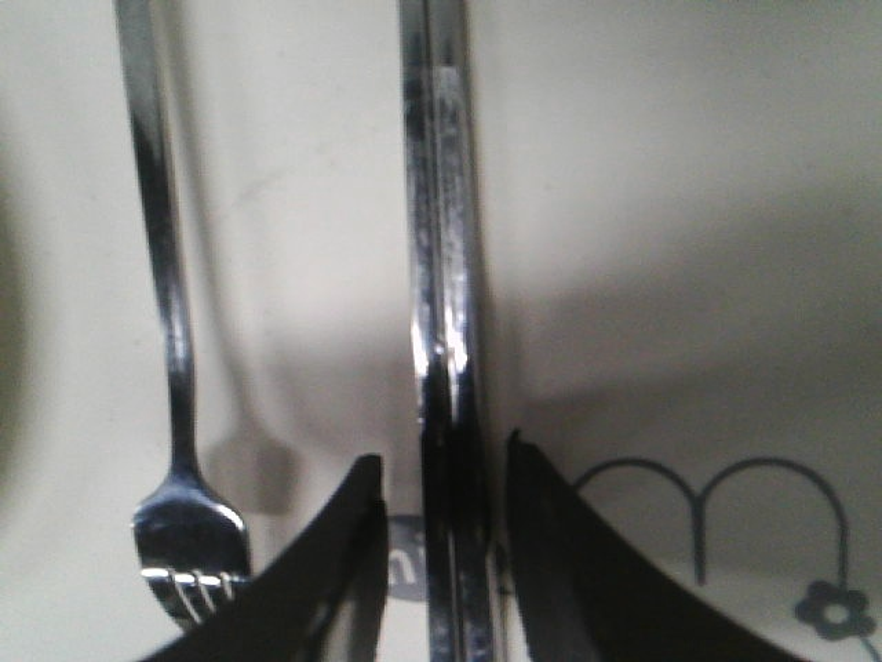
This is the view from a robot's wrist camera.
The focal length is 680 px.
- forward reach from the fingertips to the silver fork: 0.007 meters
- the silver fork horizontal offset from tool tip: left: 0.049 meters
